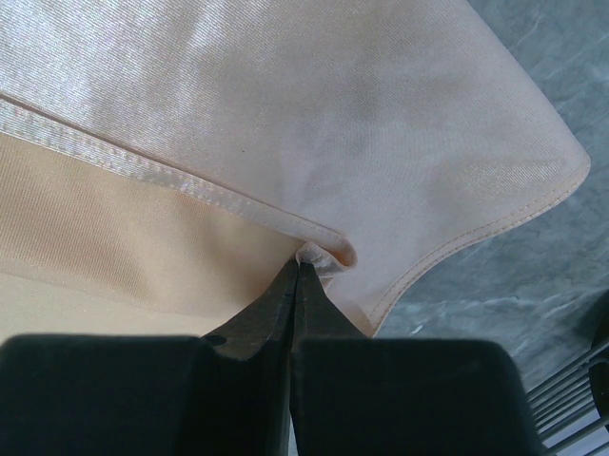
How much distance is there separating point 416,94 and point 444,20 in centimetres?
2.3

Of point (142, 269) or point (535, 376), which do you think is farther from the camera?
point (535, 376)

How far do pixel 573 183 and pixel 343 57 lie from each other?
0.354 ft

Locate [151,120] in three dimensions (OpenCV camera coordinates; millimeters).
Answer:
(-47, -31, 109)

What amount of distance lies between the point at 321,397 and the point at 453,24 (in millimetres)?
111

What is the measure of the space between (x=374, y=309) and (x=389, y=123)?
0.289 ft

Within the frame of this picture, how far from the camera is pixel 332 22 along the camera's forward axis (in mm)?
101

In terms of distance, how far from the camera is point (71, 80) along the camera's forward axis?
0.099 metres

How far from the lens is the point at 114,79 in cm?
10.1

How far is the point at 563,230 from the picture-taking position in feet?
0.578

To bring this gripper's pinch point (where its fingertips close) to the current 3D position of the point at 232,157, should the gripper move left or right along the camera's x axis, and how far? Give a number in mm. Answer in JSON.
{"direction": "left", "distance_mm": 20}

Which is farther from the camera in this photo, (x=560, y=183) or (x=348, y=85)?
(x=560, y=183)

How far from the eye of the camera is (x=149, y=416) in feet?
0.098

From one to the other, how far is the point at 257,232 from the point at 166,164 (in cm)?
4.0

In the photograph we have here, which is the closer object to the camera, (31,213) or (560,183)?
(31,213)

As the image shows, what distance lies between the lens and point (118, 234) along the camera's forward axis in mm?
127

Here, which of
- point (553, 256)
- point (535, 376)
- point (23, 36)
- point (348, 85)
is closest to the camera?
point (23, 36)

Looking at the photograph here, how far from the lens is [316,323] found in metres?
0.086

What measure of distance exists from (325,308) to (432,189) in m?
0.076

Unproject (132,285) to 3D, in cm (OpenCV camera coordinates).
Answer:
(-6.8, 2.2, 14.1)

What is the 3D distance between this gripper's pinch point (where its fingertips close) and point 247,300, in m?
0.026

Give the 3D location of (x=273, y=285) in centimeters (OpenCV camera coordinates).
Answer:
(-1.2, 1.8, 11.7)

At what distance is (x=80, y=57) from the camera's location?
9.6 centimetres

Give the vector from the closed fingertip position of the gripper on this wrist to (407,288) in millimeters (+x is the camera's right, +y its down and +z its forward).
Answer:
(51, 11, 28)

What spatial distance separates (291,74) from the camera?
110 millimetres

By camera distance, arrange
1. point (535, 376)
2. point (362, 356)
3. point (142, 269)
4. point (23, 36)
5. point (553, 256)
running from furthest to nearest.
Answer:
point (535, 376), point (553, 256), point (142, 269), point (23, 36), point (362, 356)

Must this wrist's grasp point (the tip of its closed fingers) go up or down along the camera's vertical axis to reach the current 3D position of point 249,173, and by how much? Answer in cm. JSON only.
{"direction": "up", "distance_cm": 3.6}
